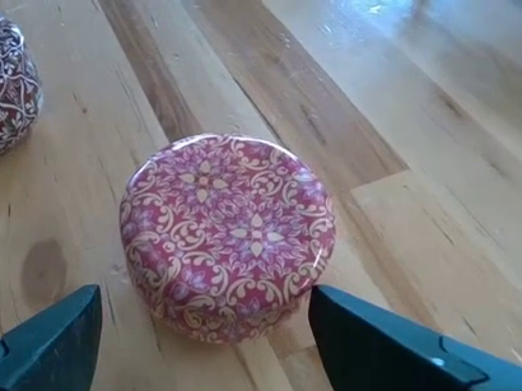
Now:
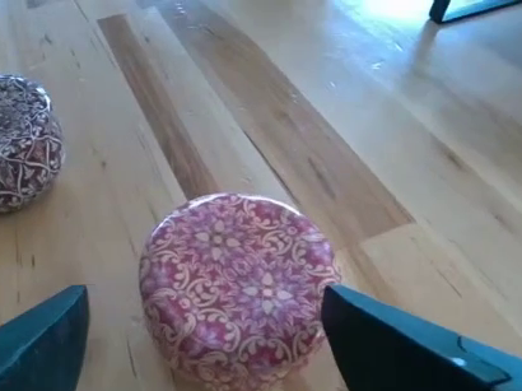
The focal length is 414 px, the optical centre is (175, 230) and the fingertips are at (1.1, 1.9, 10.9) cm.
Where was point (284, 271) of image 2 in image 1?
[274, 213]
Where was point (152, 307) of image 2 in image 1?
[133, 251]
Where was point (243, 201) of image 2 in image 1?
[231, 141]
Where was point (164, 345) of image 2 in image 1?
[148, 293]
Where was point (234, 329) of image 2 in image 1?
[222, 272]
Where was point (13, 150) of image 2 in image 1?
out of view
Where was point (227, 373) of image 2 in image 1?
[215, 319]
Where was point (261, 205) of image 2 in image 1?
[250, 145]
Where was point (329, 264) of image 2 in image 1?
[321, 204]
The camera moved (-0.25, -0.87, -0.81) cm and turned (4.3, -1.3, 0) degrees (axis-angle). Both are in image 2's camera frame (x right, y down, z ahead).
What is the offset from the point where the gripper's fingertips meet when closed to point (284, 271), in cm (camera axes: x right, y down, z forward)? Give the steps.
Match in image 1: (274, 213)
Lens distortion: small
Corrected for the turn = (274, 213) rotated by (-4.3, 1.3, 0) degrees = (284, 244)
Shift in y = 244 - 271 = -27 px
Pixels from centre = 244 - 230 = 14 px
Depth = (focal length * move down - pixels from centre * move ahead) / shift = (414 * (-0.87) - 14 * (-0.81)) / (-27) = (-360.18 - (-11.34)) / (-27) = -348.84 / (-27) = 12.9 cm
Right of the camera = (x - centre x) * depth / focal length = (284 - 175) * 12.9 / 414 = 3.4 cm
Down from the camera = (y - centre y) * depth / focal length = (271 - 230) * 12.9 / 414 = 1.3 cm
Offset = (right, down, depth) - fingertips = (3.4, 1.3, 12.9) - (1.1, 1.9, 10.9) = (2.3, -0.6, 2.0) cm
Would closing now pinch that exact spot? no
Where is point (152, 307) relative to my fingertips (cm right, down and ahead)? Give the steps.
Match in image 1: (133, 251)
Lens distortion: small
Corrected for the turn = (133, 251) rotated by (-4.3, 1.3, 0) degrees = (142, 282)
Shift in y = 282 - 307 = -25 px
Pixels from centre = 282 - 230 = 52 px
Depth = (focal length * move down - pixels from centre * move ahead) / shift = (414 * (-0.87) - 52 * (-0.81)) / (-25) = (-360.18 - (-42.12)) / (-25) = -318.06 / (-25) = 12.7 cm
Right of the camera = (x - centre x) * depth / focal length = (152 - 175) * 12.7 / 414 = -0.7 cm
Down from the camera = (y - centre y) * depth / focal length = (307 - 230) * 12.7 / 414 = 2.4 cm
Offset = (right, down, depth) - fingertips = (-0.7, 2.4, 12.7) - (1.1, 1.9, 10.9) = (-1.8, 0.5, 1.8) cm
Would closing now pinch that exact spot? maybe
